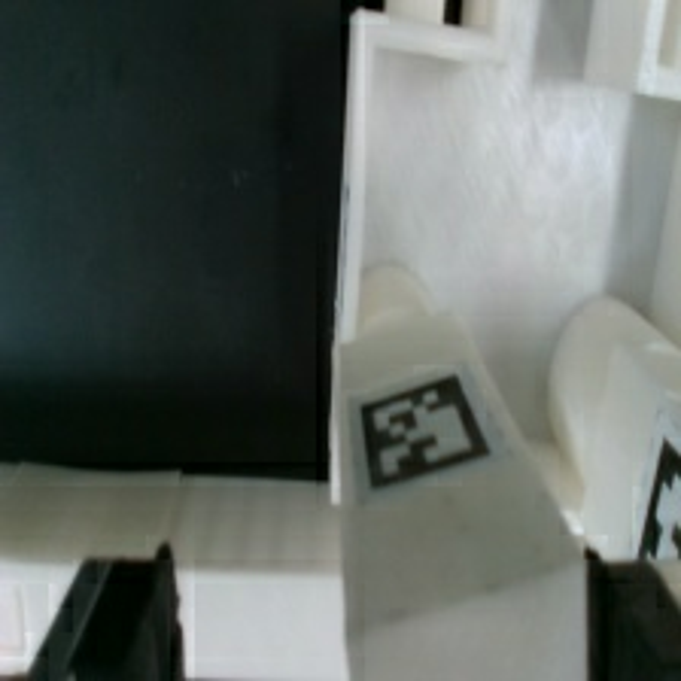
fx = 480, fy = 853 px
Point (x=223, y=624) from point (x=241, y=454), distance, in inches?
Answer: 1.3
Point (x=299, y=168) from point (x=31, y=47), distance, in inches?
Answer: 2.9
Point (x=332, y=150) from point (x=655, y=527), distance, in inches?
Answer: 3.8
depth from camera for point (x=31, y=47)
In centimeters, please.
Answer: 13.1
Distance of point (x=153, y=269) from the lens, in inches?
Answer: 5.7
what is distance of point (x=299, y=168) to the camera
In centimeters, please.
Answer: 14.0
